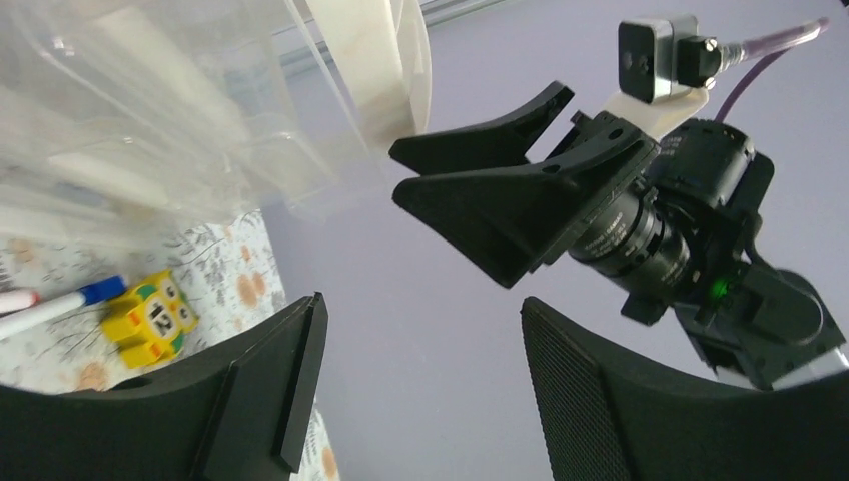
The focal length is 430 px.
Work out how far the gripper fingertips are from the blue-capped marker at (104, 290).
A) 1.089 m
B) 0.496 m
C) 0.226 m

C) 0.226 m

